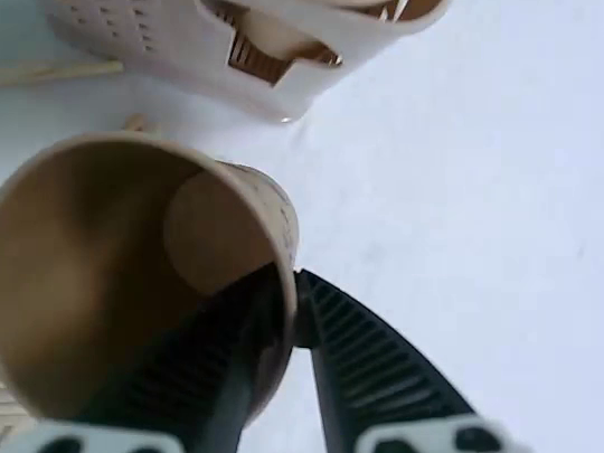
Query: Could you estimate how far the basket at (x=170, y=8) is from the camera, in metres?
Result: 0.169 metres
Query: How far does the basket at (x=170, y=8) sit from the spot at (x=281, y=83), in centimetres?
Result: 5.8 centimetres
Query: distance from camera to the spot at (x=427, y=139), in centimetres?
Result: 30.3 centimetres
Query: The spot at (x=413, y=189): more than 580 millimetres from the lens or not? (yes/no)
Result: no
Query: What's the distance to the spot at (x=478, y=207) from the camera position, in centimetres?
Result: 31.3 centimetres
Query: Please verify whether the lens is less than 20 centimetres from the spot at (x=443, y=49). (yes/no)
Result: no
